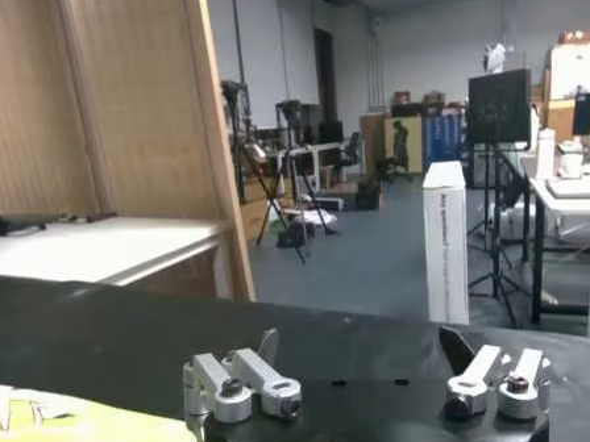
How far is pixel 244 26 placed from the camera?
6.08 metres

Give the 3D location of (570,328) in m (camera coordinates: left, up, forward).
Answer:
(-1.338, -0.520, 1.953)

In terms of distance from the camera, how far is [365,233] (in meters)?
4.22

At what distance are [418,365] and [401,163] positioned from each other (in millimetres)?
7254

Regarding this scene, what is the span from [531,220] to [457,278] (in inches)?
106.44

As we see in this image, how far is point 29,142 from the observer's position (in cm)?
214.8

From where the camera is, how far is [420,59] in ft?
23.96

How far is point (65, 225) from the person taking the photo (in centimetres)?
162.9

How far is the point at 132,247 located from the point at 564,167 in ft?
4.92

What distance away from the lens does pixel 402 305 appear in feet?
8.32

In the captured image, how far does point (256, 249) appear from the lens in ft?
13.22

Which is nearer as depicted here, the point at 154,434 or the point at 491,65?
the point at 154,434

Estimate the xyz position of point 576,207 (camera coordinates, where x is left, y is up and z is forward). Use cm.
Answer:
(-77.0, 3.9, 111.4)

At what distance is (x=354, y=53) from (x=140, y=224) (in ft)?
22.53

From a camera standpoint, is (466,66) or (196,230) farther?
(466,66)

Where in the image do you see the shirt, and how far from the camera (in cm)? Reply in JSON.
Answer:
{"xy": [23, 428], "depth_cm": 43.5}

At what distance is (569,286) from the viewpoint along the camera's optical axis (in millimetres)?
2475

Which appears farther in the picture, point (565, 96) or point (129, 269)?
point (565, 96)
